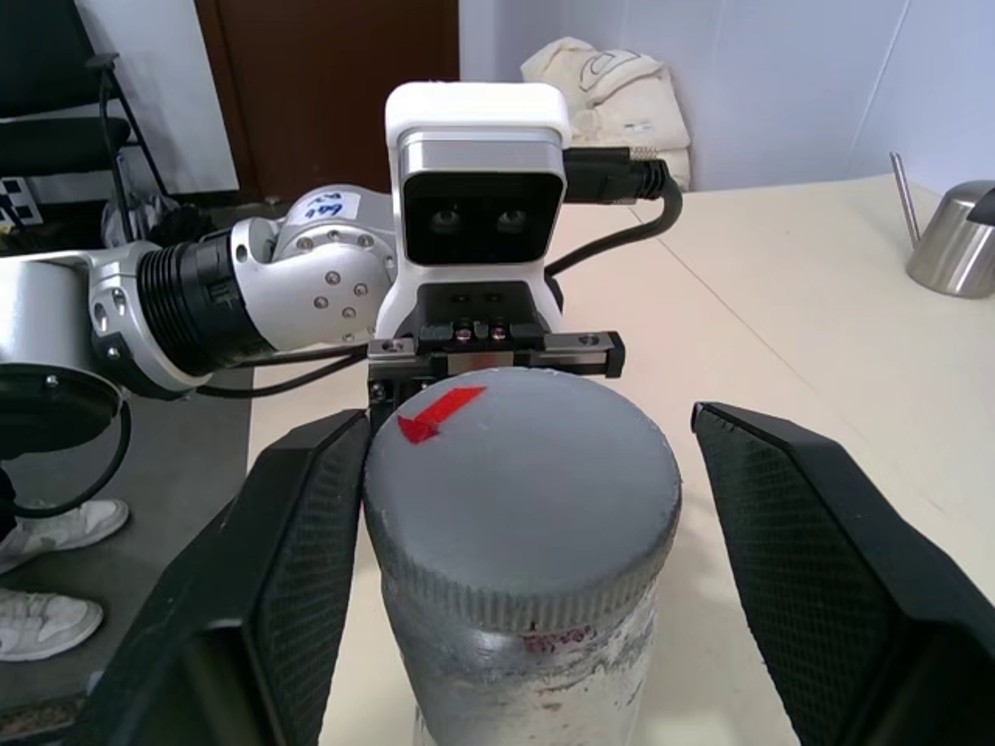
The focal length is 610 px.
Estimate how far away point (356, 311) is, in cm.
25.3
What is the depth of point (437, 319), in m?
0.179
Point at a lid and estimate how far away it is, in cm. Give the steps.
Pixel: (523, 490)
Edges: (367, 500), (680, 500)
Apparent span = 680 − 367 = 313 px
Actual span ≈ 4.5 cm
Depth = focal length × actual span / apparent span = 610 × 4.5 / 313 = 8.8 cm
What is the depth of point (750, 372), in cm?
46.2
